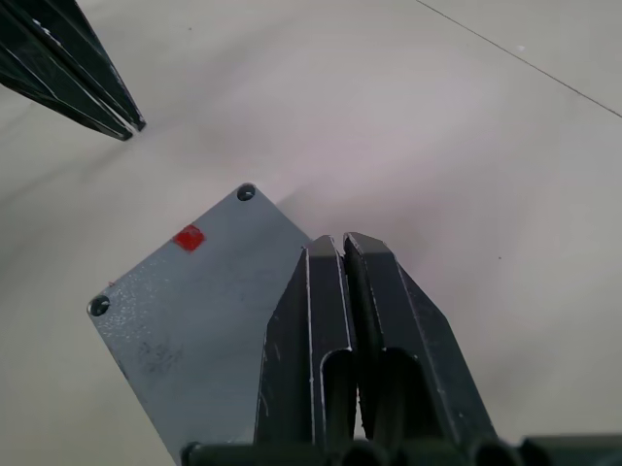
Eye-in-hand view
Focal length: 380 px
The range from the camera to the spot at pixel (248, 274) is 12 centimeters.
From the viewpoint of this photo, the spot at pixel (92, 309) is 13 centimeters away.
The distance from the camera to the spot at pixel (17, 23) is 11 centimeters.
